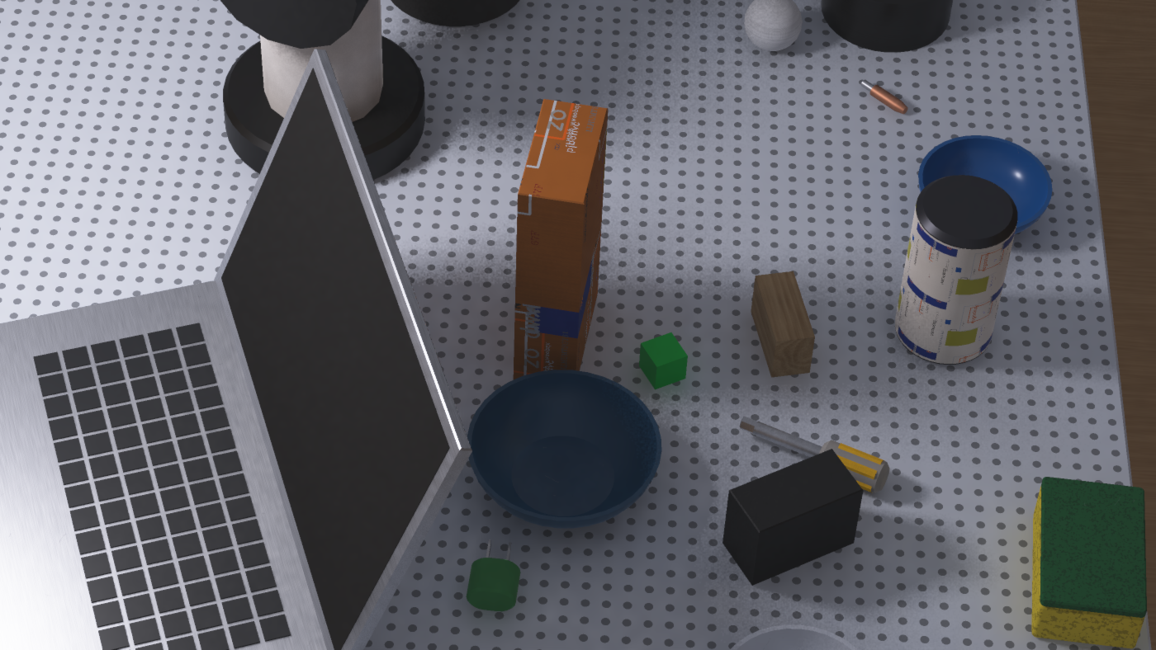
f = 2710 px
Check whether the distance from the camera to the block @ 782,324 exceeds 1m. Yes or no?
Yes.

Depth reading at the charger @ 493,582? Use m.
1.66m.

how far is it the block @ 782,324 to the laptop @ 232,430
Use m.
0.37m.

